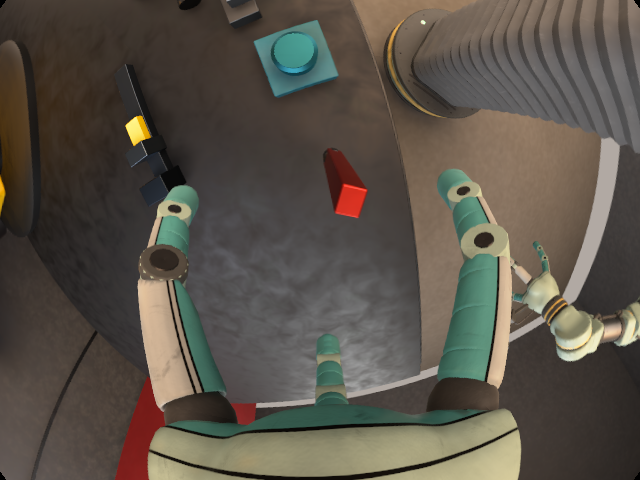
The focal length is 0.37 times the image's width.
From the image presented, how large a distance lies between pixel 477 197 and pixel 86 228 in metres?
0.79

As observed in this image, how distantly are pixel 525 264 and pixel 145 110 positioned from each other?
272.7 cm

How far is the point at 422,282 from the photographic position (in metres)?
1.70

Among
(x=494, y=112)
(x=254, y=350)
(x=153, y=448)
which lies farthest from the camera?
(x=494, y=112)

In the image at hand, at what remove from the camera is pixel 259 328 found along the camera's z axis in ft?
2.02

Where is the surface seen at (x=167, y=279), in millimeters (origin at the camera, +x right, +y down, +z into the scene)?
(-47, 12, 62)

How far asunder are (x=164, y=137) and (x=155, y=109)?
2.36 inches

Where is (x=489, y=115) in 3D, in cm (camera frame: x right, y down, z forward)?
(103.4, -76.0, 105.4)

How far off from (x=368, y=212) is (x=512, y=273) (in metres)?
2.19

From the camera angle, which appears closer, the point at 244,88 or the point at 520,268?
the point at 244,88

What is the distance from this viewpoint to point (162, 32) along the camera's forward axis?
0.793 feet

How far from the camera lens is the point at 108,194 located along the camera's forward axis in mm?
393

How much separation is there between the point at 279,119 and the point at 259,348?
0.63 metres

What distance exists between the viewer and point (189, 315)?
0.190 feet

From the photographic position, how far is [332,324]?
614 mm

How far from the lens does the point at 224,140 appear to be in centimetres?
36.6

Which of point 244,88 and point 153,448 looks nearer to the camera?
point 153,448

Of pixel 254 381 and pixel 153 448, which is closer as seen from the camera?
pixel 153 448

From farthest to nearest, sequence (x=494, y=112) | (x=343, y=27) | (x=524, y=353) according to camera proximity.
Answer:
1. (x=524, y=353)
2. (x=494, y=112)
3. (x=343, y=27)

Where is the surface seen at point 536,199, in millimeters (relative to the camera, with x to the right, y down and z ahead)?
(1750, -327, 1342)

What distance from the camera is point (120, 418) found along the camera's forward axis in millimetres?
922

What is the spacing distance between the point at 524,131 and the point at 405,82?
3.547 feet

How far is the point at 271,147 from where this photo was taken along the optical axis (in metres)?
0.38
